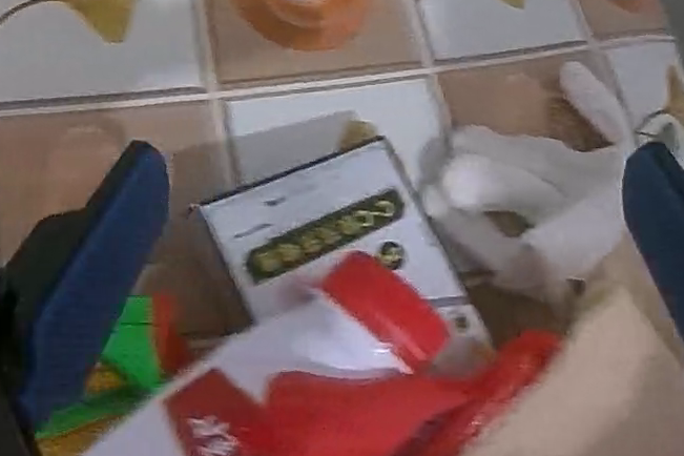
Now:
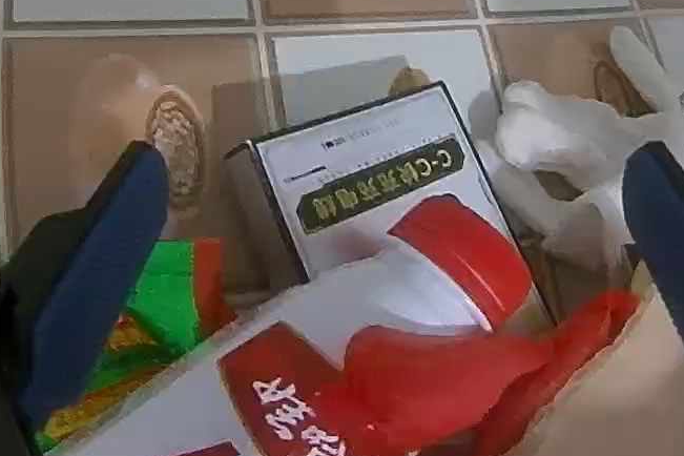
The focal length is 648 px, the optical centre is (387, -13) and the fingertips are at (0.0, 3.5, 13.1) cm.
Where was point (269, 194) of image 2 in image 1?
[217, 252]
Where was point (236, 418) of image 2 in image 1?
[178, 450]
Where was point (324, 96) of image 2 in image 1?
[276, 153]
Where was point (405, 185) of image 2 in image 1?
[345, 236]
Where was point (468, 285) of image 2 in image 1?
[381, 333]
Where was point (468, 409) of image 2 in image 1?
[380, 444]
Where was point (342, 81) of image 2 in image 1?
[293, 138]
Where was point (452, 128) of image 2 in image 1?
[393, 180]
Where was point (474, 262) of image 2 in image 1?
[387, 312]
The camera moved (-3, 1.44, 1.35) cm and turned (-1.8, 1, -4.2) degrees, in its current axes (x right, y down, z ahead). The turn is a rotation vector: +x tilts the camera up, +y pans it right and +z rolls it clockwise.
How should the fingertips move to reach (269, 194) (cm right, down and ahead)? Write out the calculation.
Match in image 1: (217, 252)
Lens distortion: too large to triangulate
Depth by eye ≈ 18.3 cm
Right of the camera ≈ -3.5 cm
Down from the camera ≈ 6.1 cm
Offset = (right, down, depth) - fingertips = (-3.5, 6.1, 18.3) - (0.0, 3.5, 13.1) = (-3.5, 2.6, 5.2) cm
If I closed now, would that point be between the fingertips? no
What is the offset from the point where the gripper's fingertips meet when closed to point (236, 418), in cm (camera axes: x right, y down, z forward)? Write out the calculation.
Match in image 1: (178, 450)
Lens distortion: too large to triangulate
Depth by eye ≈ 11.2 cm
Right of the camera ≈ -3.2 cm
Down from the camera ≈ 9.1 cm
Offset = (right, down, depth) - fingertips = (-3.2, 9.1, 11.2) - (0.0, 3.5, 13.1) = (-3.2, 5.6, -1.9) cm
If I closed now, would that point be between the fingertips? no
